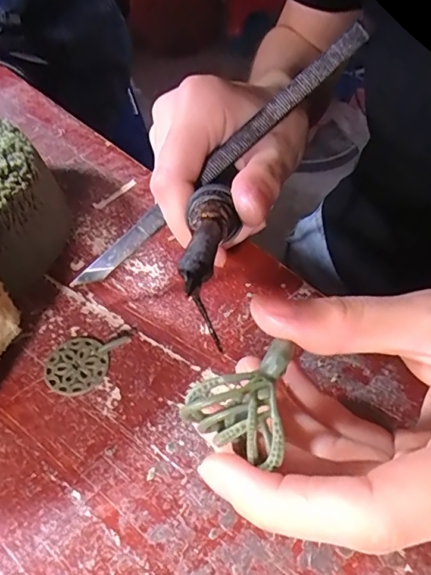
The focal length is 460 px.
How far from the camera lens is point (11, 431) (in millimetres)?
177

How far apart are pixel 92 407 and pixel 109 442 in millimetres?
17

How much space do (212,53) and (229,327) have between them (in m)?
2.163

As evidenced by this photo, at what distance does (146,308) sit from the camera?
0.210 meters

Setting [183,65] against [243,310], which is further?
[183,65]

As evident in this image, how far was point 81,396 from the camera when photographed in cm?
18.4

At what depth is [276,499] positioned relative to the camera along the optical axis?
0.106 meters

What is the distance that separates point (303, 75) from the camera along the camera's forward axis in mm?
193

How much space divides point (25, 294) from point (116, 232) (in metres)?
0.056

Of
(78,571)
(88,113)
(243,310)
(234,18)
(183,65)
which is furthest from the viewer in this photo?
(183,65)

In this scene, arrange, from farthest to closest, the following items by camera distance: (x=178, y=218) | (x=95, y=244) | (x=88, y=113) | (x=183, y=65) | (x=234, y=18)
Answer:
(x=183, y=65) > (x=234, y=18) > (x=88, y=113) > (x=95, y=244) > (x=178, y=218)

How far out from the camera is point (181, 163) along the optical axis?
0.181 meters

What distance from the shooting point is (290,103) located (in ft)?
0.639

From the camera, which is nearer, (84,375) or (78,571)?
(78,571)

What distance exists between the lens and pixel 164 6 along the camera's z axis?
185.5 centimetres

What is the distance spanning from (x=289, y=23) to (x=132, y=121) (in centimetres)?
52.1

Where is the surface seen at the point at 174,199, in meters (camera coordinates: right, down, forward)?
(-0.016, -0.035, 0.182)

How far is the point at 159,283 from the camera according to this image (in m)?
0.218

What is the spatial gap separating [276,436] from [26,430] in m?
0.110

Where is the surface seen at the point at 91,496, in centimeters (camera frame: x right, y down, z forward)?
(-4.3, 7.3, 16.1)

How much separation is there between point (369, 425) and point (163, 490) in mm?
74

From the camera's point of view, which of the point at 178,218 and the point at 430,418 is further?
the point at 178,218

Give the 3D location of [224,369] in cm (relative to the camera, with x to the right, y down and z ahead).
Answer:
(0.4, 3.4, 18.9)
